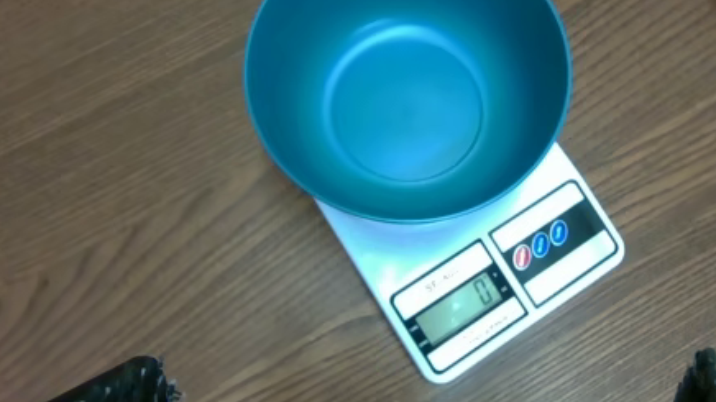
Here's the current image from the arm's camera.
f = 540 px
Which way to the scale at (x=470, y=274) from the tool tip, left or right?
right

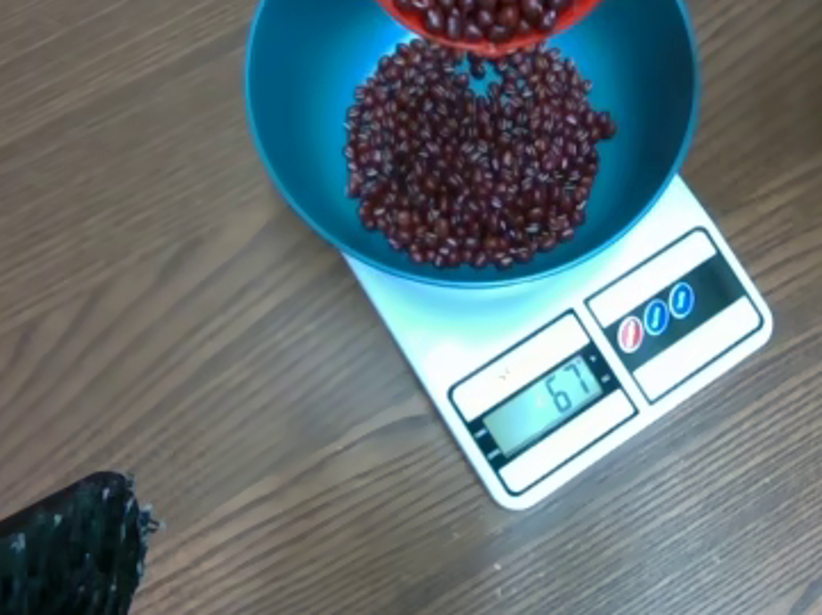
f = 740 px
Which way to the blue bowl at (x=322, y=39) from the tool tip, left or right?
left

